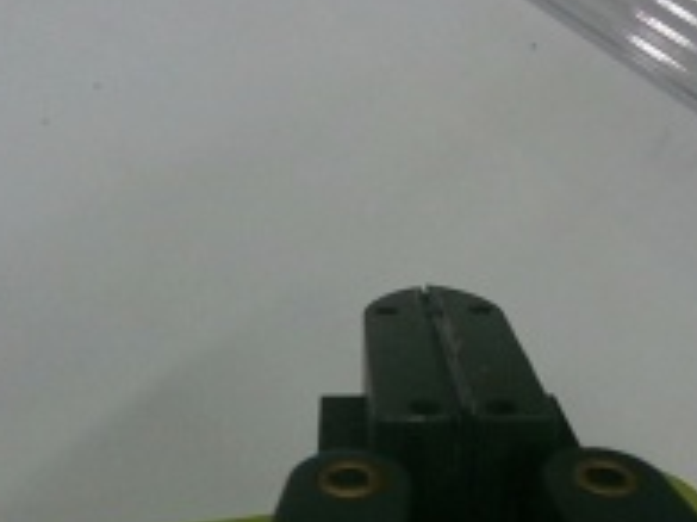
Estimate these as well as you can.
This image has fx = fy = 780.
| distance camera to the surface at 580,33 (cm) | 22.3 |
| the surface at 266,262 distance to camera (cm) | 17.2 |
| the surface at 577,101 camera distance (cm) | 20.9 |
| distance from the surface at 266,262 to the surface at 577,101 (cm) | 9.7 |
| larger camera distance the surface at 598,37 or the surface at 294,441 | surface at 598,37 |
